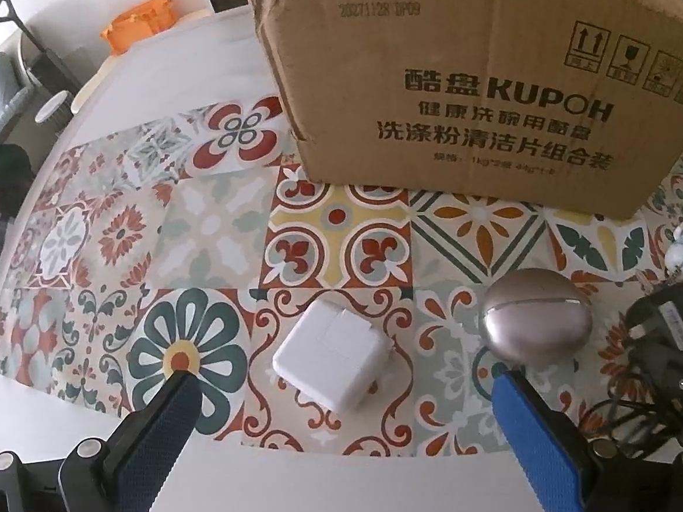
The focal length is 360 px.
(1) Estimate the offset from the camera to the white cube charger in cm, expressed along x forward, y left, z up.
Solution: (16.0, 0.6, -3.7)
